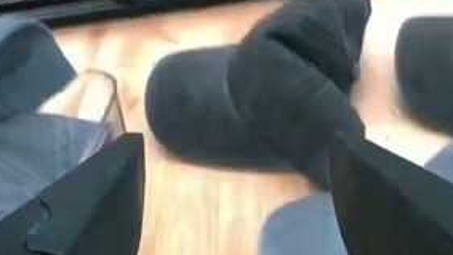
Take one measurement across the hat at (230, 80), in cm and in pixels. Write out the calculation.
Actual span ≈ 16.6 cm
Edge pixels: (151, 76), (350, 87)
Apparent span = √((350 − 151)² + (87 − 76)²) = 199 px
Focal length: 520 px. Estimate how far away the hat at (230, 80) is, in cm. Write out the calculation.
Distance = focal length × actual span / apparent span = 520 × 16.6 / 199 = 43.4 cm
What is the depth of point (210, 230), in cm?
36.5
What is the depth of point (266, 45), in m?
0.384
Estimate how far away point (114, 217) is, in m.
0.078
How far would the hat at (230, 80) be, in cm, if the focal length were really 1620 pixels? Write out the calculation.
Distance = focal length × actual span / apparent span = 1620 × 16.6 / 199 = 135.1 cm
